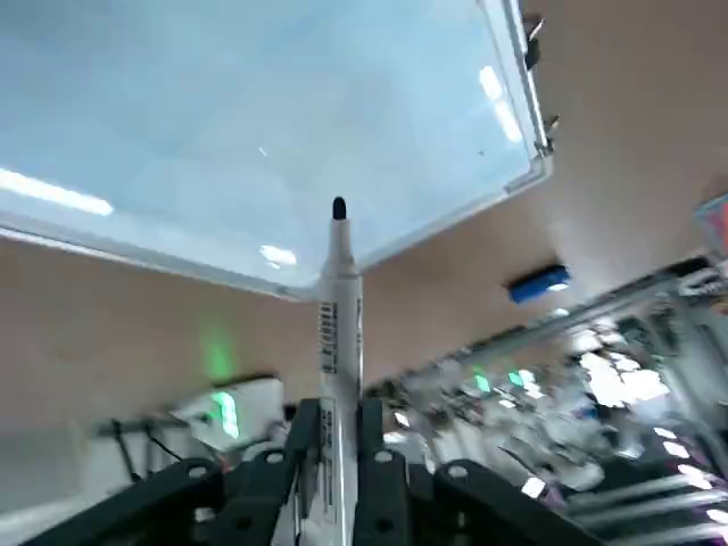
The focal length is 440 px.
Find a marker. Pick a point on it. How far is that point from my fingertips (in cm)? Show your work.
Where the fingertips would meet: at (342, 422), depth ≈ 15.6 cm
Marker: at (339, 309), depth ≈ 13.8 cm
Forward = object depth − fingertip depth = 13.8 − 15.6 = -1.8 cm
Right of the fingertips ≈ 0.0 cm
Down from the fingertips ≈ -4.1 cm
Straight-line distance = √(forward² + right² + down²) = √((-1.8)² + 0.0² + (-4.1)²) = 4.5 cm
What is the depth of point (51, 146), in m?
0.20
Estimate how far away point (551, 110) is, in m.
0.33
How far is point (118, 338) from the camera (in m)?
0.48
